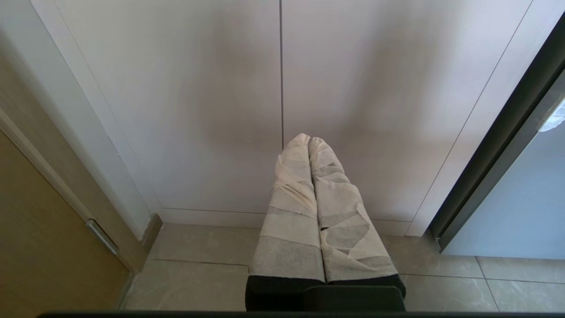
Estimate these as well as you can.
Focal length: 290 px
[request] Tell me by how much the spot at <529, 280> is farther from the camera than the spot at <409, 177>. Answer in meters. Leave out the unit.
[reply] 0.136
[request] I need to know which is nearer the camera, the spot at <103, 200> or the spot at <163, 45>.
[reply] spot at <163, 45>
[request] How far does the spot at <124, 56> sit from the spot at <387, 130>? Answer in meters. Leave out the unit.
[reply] 0.639
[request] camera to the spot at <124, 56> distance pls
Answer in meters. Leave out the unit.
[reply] 0.628
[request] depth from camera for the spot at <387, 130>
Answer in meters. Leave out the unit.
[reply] 0.752
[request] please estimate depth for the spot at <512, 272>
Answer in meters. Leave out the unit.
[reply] 1.031
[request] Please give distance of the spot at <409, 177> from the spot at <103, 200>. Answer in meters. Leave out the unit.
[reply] 0.858
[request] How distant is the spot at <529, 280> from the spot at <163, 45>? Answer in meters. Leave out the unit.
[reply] 1.351
